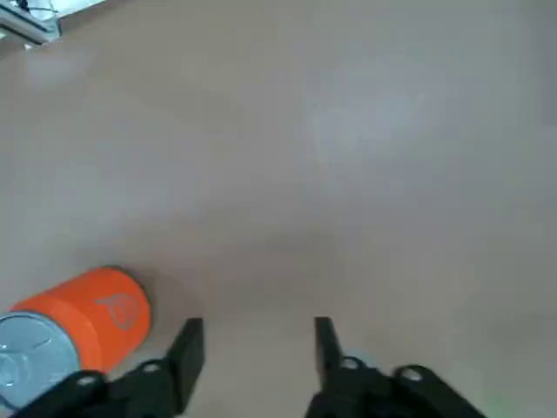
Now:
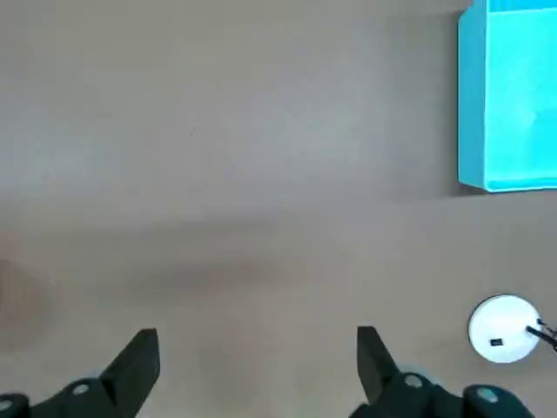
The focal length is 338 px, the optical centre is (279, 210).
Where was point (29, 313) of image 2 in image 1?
[189, 314]
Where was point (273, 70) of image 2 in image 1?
[391, 14]
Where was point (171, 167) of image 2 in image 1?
[304, 140]
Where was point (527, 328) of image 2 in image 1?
out of view
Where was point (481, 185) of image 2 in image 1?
out of view
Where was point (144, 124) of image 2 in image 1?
[269, 102]
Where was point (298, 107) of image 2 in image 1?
[425, 46]
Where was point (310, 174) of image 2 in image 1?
[451, 114]
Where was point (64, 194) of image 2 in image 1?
[203, 191]
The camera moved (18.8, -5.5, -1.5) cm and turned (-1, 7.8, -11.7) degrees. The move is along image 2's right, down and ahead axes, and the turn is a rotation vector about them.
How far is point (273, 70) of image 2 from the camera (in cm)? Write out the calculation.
Match in image 1: (391, 14)
Lens distortion: small
Without the rotation = (391, 14) rotated by (1, -7.8, 11.7) degrees = (379, 36)
Parallax in x = 379 - 273 = 106 px
Pixels from centre = 379 - 279 = 100 px
Depth = (focal length * move right - pixels from centre * move ahead) / parallax = (338 * 18.8 - 100 * (-1.5)) / 106 = (6354.4 - (-150)) / 106 = 6504.4 / 106 = 61.4 cm
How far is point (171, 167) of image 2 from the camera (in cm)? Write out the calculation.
Match in image 1: (304, 140)
Lens distortion: small
Without the rotation = (304, 140) rotated by (1, -7.8, 11.7) degrees = (273, 136)
Parallax in x = 273 - 171 = 102 px
Pixels from centre = 273 - 279 = -6 px
Depth = (focal length * move right - pixels from centre * move ahead) / parallax = (338 * 18.8 - (-6) * (-1.5)) / 102 = (6354.4 - 9) / 102 = 6345.4 / 102 = 62.2 cm
